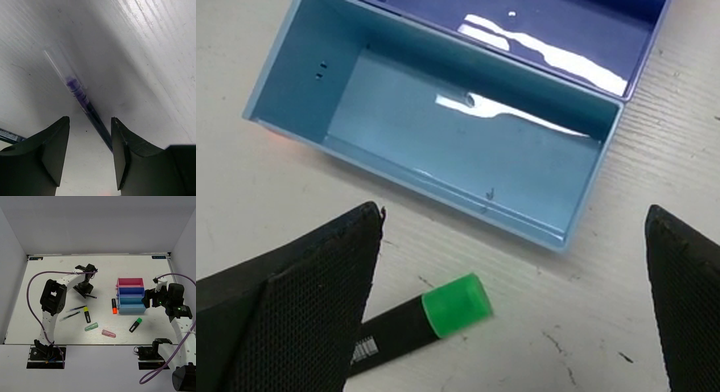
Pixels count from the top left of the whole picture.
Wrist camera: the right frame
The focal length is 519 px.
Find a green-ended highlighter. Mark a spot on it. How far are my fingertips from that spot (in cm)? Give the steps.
Where the fingertips would meet: pixel (510, 215), depth: about 14.9 cm
Green-ended highlighter: pixel (419, 324), depth: about 29.1 cm
Ahead = object depth - fingertip depth = 29.1 - 14.9 = 14.2 cm
Right of the fingertips: about -5.8 cm
Down from the fingertips: about 7.7 cm
Total distance = sqrt(ahead^2 + right^2 + down^2) = sqrt(14.2^2 + (-5.8)^2 + 7.7^2) = 17.2 cm
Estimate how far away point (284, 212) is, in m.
0.317
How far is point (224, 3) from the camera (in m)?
0.331
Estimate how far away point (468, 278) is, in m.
0.295
